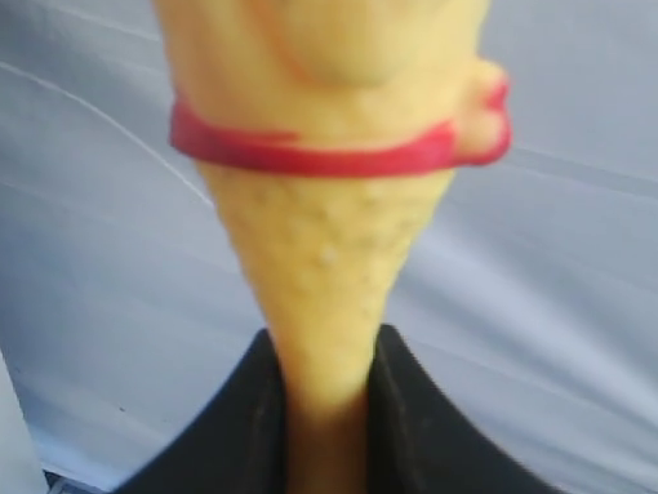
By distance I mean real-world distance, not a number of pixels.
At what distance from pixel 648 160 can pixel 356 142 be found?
48.4 centimetres

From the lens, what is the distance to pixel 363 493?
10.3 cm

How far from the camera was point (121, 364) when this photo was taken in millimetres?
1052

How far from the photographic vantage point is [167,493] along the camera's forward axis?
0.07m

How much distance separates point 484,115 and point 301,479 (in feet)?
0.21

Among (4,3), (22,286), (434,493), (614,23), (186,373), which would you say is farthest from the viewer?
(186,373)

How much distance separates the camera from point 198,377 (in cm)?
101.6

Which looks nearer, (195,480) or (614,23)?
(195,480)

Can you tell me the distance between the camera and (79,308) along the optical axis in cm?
93.2

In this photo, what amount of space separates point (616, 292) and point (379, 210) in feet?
1.95

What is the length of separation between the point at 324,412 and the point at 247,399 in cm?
1.3

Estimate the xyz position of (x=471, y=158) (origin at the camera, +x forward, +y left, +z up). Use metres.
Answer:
(0.076, -0.017, 0.011)

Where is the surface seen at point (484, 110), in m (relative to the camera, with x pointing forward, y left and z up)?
(0.073, -0.018, 0.016)

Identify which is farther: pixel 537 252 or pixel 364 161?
pixel 537 252

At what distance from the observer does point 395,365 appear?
10.0 centimetres

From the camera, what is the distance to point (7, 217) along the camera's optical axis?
31.72 inches

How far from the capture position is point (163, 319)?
89.6 cm
